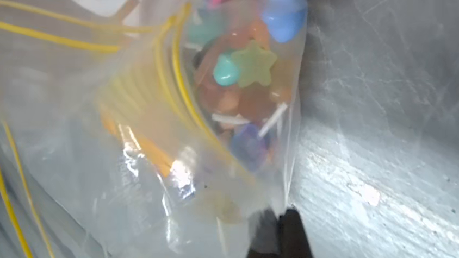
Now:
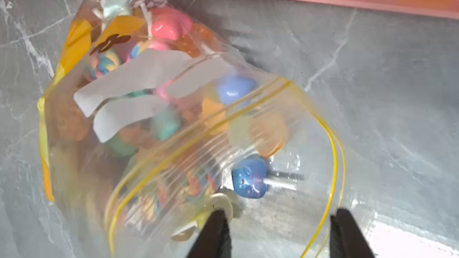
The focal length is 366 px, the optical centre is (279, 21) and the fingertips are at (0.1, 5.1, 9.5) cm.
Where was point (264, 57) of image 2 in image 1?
[416, 36]
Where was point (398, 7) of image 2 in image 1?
out of view
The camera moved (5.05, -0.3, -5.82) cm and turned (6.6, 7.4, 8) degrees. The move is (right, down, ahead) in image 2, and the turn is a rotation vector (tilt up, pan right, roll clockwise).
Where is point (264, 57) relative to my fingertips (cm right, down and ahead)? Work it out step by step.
Same point in image 1: (416, 36)
Lens distortion: small
Corrected for the turn = (416, 36) rotated by (-6.6, -7.4, -8) degrees = (369, 62)
Disparity in x = 369 − 264 = 105 px
Pixels from centre = 369 − 279 = 90 px
Depth = (focal length × move right − pixels from centre × move ahead) / disparity = (366 × 5.05 − 90 × (-5.82)) / 105 = (1848.3 − (-523.8)) / 105 = 2372.1 / 105 = 22.6 cm
Right of the camera ≈ -0.9 cm
Down from the camera ≈ 2.0 cm
Offset = (right, down, depth) − fingertips = (-0.9, 2.0, 22.6) − (0.1, 5.1, 9.5) = (-1.0, -3.1, 13.1) cm
Between the fingers? no
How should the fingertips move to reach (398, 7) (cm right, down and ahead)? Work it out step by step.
Same point in image 1: out of view, so can't triangulate
Estimated depth ≈ 18.4 cm
Right of the camera = (x − centre x) × depth / focal length = (398 − 279) × 18.4 / 366 = 6.0 cm
Down from the camera = (y − centre y) × depth / focal length = (7 − 21) × 18.4 / 366 = -0.7 cm
Offset = (right, down, depth) − fingertips = (6.0, -0.7, 18.4) − (0.1, 5.1, 9.5) = (5.9, -5.8, 8.9) cm
Between the fingers? no
